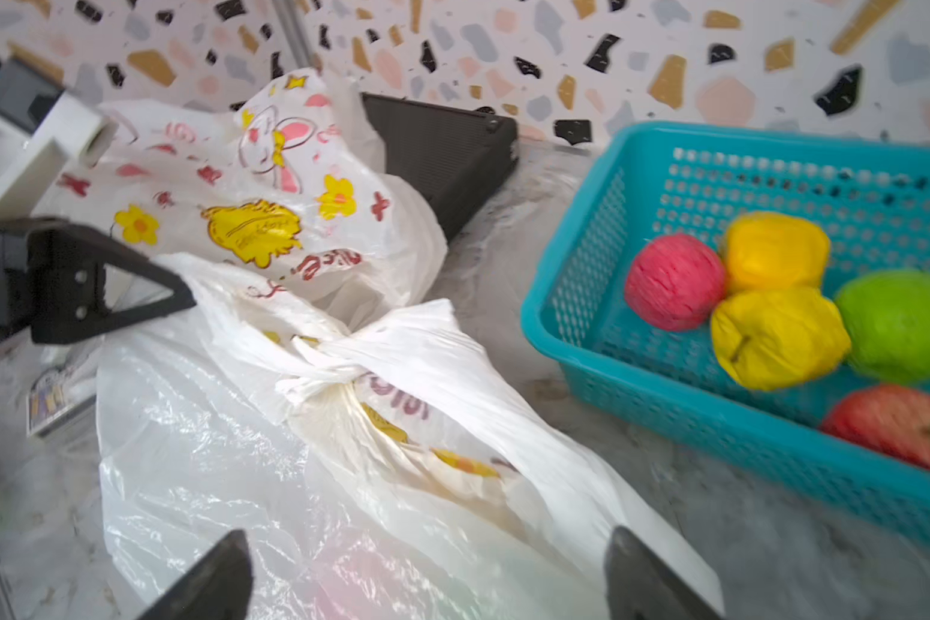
Does the robot need to move its hand up or down, as its camera sees things, to point at the bag at (260, 186)?
up
how far to the red apple at (900, 421) from the fingertips
Answer in centimetres.
about 29.8 cm
Does reaching the bag at (260, 186) mean moving the hand left or right?
left
What's the approach-axis offset to the bag at (260, 186) from the fingertips in centimetres?
about 25.6 cm
